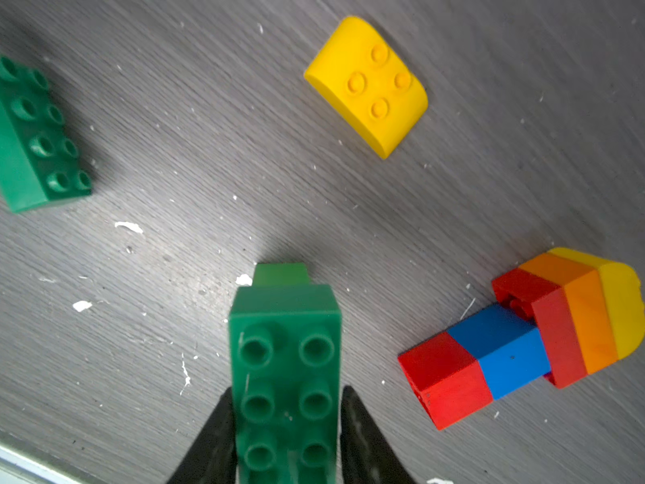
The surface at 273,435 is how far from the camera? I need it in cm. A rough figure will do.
7 centimeters.
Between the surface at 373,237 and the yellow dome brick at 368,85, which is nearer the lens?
The yellow dome brick at 368,85.
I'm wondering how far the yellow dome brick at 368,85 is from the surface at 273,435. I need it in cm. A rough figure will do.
14 centimeters.
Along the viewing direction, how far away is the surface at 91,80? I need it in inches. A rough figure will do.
5 inches.
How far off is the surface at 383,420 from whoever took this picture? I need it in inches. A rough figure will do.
8 inches.
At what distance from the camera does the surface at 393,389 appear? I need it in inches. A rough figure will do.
8 inches.
